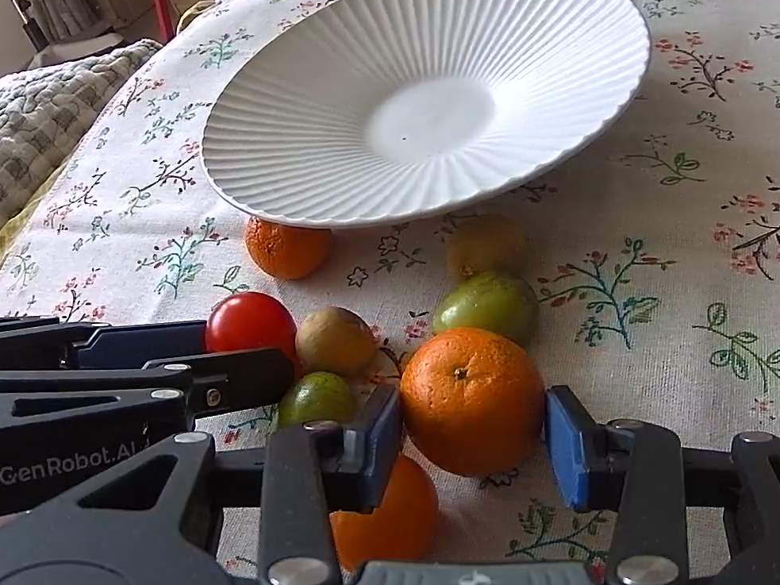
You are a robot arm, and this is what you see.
the pale fruit at (333, 340) width estimate: 28 mm
estimated 3D distance, the small orange at (470, 387) to the red tomato at (245, 319): 96 mm
deeper of the small orange at (470, 387) and the pale fruit at (333, 340): The pale fruit
